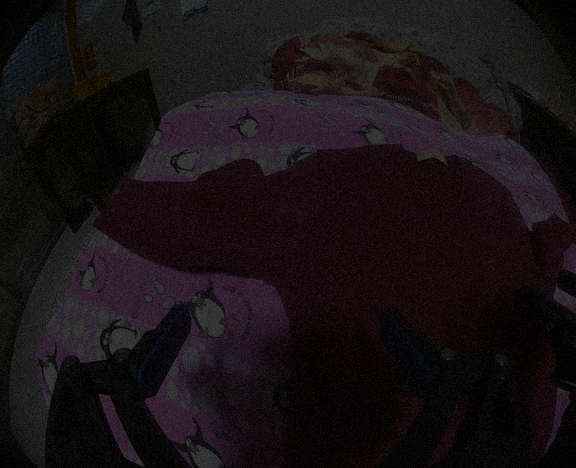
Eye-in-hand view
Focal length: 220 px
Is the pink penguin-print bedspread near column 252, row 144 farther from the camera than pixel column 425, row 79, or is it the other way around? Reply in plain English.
The farther one is pixel column 425, row 79.

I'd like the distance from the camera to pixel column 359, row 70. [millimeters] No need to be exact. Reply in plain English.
523 millimeters from the camera.

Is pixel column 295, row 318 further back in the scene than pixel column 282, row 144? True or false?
false

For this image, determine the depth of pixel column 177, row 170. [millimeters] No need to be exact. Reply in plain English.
Roughly 299 millimeters from the viewpoint.

